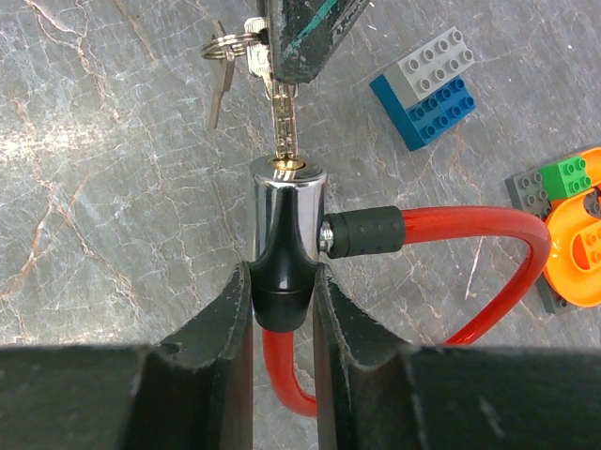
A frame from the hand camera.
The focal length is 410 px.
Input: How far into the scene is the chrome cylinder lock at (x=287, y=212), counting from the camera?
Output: 120 millimetres
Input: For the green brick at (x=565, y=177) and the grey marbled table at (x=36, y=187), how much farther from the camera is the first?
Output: 123 millimetres
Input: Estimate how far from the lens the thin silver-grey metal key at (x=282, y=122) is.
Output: 122 millimetres
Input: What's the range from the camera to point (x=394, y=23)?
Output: 334 millimetres
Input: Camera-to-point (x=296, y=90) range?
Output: 122 millimetres
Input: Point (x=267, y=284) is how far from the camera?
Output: 129 millimetres
